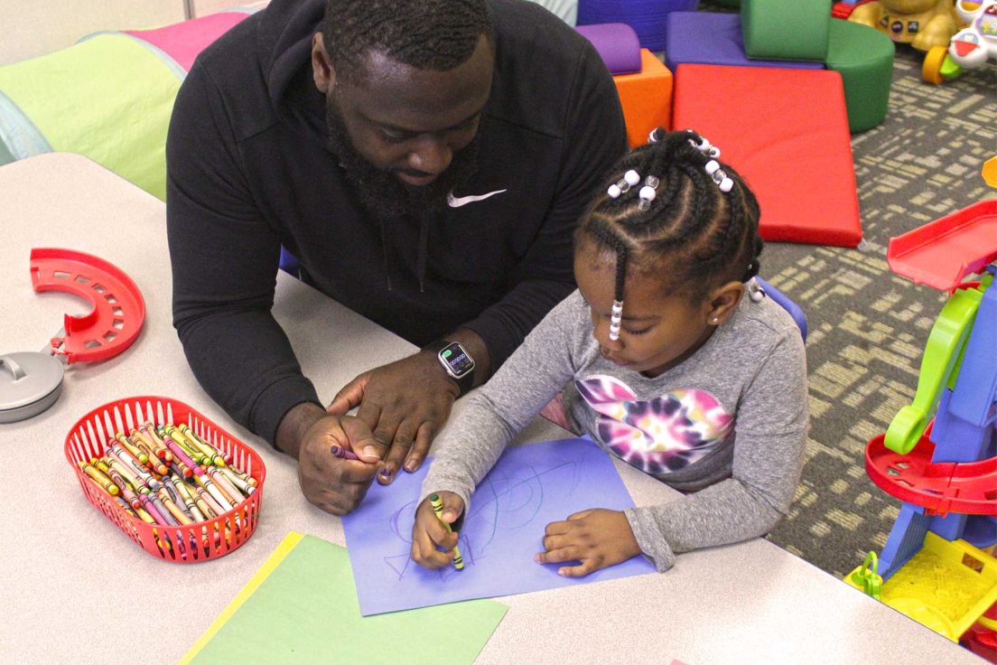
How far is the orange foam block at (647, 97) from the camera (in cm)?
286.7
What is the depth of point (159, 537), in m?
0.986
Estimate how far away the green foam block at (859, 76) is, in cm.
307.4
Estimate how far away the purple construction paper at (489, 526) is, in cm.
96.6
